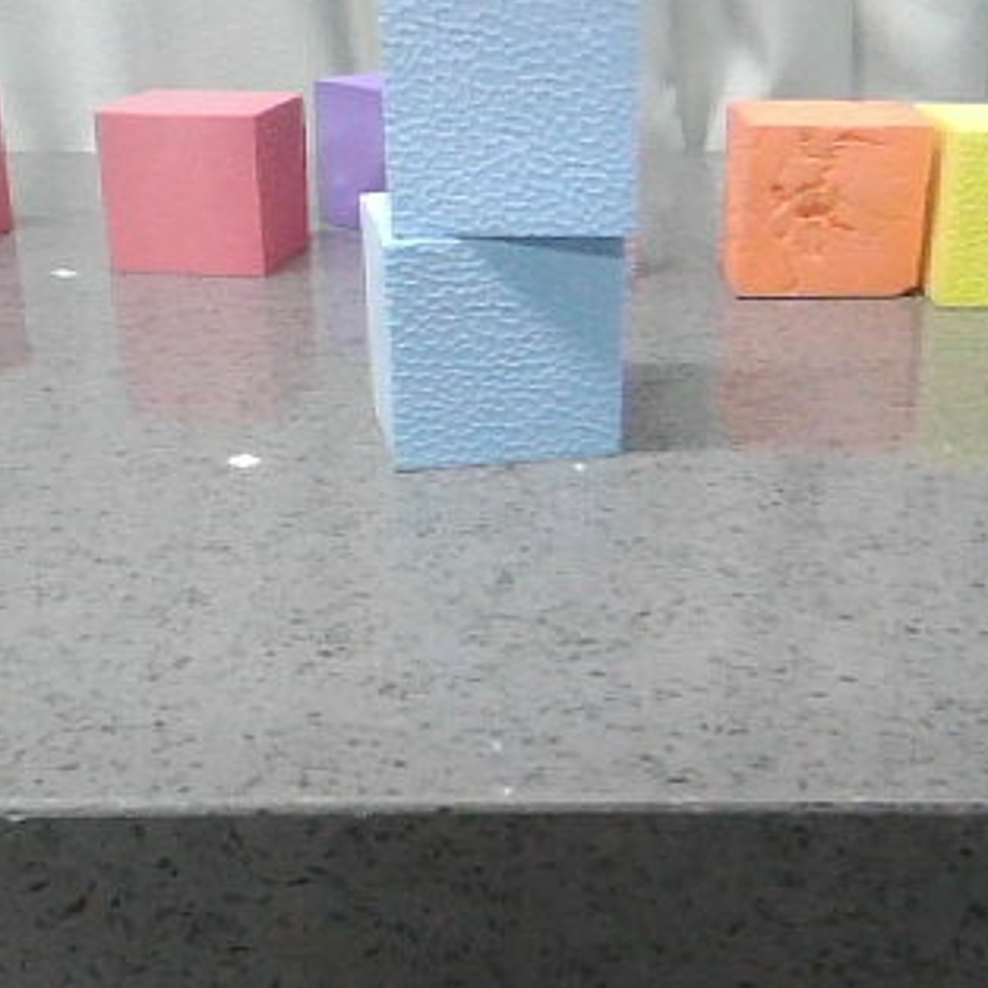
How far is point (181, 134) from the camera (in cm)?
56.6
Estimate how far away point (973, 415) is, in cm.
54.4
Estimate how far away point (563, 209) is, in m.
0.37
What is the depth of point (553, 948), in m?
0.27
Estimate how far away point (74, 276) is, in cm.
88.7
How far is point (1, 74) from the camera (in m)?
0.84
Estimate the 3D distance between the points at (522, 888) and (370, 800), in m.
0.03
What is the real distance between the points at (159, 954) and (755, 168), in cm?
36.3
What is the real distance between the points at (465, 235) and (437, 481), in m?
0.06
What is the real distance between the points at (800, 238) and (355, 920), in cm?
34.8
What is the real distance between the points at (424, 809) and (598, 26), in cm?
19.1
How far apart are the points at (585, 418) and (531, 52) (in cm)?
9.1
